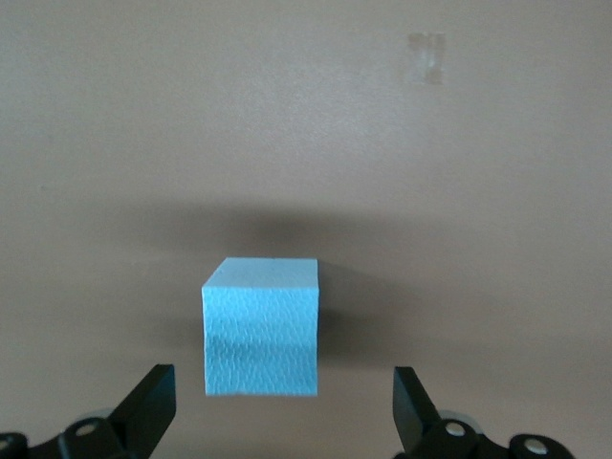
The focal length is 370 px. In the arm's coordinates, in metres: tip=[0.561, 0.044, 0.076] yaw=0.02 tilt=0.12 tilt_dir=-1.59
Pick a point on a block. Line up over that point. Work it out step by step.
Block: pixel (262, 325)
Where the gripper would land: (286, 369)
Offset right in the image: about -0.010 m
Offset up in the image: about 0.021 m
Image right, in the arm's axes = (cos(yaw), sin(yaw)) = (cos(0.02), sin(0.02)) = (1.000, 0.020)
Image up, in the arm's axes = (-sin(yaw), cos(yaw)) = (-0.020, 1.000)
Move = offset right * image right + offset up * image up = -0.010 * (1.000, 0.020) + 0.021 * (-0.020, 1.000) = (-0.010, 0.021) m
New position = tip + move = (0.561, 0.044) + (-0.010, 0.021) = (0.551, 0.065) m
Length of the move = sqrt((-0.010)^2 + 0.021^2) = 0.023 m
Already lined up (within 0.02 m)? 0.023 >= 0.02, so no
